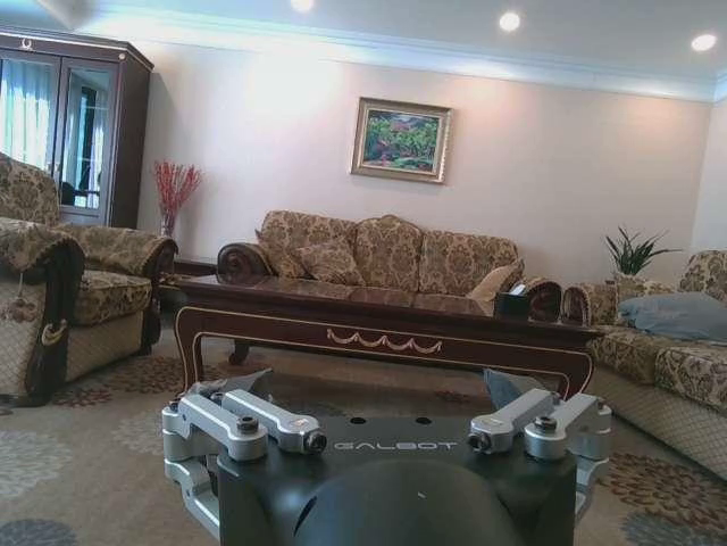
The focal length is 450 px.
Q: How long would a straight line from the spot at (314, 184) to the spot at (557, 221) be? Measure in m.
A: 2.09
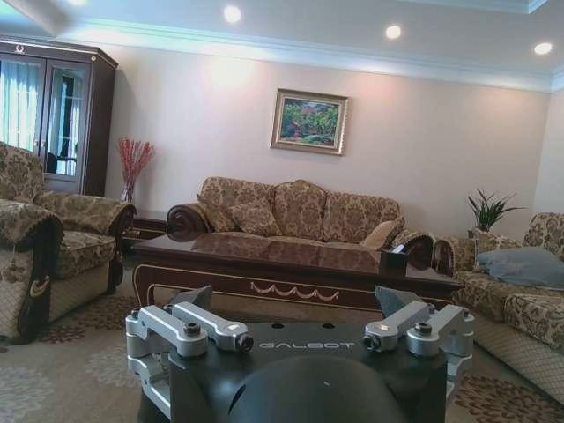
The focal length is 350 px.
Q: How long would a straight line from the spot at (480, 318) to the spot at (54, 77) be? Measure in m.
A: 4.22
